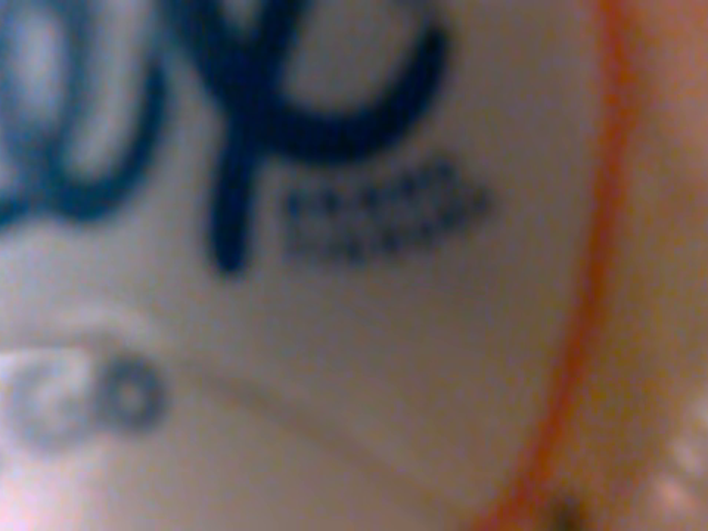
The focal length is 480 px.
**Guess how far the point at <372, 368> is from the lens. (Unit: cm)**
11.1 cm

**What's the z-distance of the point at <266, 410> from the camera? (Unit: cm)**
10.8 cm

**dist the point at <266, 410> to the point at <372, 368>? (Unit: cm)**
2.5 cm

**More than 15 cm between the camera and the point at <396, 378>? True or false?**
False

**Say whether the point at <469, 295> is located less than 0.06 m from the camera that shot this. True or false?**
False

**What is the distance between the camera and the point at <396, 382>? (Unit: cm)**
11.2 cm

